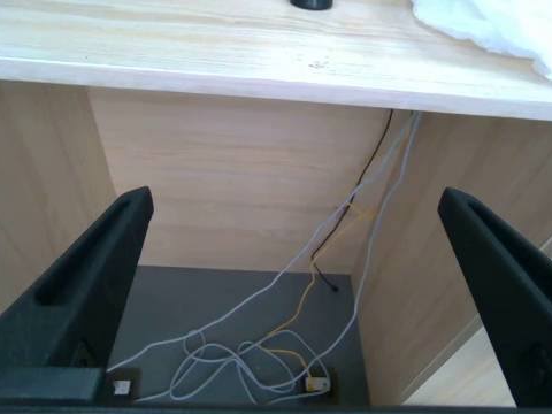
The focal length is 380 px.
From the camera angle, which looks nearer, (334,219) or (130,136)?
(130,136)

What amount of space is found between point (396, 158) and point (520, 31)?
0.602 meters

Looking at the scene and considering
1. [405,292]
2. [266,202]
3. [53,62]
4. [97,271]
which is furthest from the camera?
[266,202]

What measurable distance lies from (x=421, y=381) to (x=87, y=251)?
84.0 cm

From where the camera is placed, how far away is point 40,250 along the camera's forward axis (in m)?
0.695

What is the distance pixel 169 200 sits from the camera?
1063mm

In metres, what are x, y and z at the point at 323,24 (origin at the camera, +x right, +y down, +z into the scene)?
(0.049, -0.189, 0.403)

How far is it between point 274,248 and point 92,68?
3.132 ft

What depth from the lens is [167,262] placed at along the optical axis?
125.9 centimetres

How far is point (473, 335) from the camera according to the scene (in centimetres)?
62.2

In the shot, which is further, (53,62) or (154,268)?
(154,268)

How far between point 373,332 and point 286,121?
2.027 ft

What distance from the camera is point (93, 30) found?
0.342 metres

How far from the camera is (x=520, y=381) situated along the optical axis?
9.3cm

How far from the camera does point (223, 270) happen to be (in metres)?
1.267

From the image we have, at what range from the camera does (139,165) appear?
3.202ft

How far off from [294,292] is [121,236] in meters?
1.161

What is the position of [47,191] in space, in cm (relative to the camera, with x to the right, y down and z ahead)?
(-42.3, -2.8, 70.8)

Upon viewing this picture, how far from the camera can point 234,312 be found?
117.6 cm

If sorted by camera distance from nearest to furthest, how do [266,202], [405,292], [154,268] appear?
[405,292] → [266,202] → [154,268]

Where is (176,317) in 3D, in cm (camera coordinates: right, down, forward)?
(-29.9, 33.5, 115.0)

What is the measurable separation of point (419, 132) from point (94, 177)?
0.749m

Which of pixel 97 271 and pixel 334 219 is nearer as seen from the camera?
pixel 97 271
